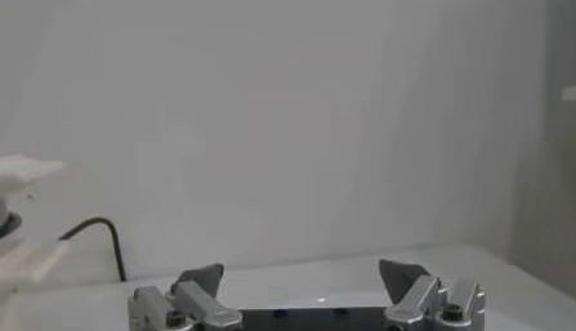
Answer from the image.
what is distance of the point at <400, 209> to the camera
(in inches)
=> I'd say 25.0 inches.
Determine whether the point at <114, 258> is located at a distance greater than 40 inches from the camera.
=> nope
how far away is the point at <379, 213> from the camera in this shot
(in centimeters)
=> About 63.2 centimeters from the camera.
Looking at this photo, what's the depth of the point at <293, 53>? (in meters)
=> Its depth is about 0.593 meters.
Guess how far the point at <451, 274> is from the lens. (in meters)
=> I'd say 0.535 meters.
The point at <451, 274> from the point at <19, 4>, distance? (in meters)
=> roughly 0.641 meters
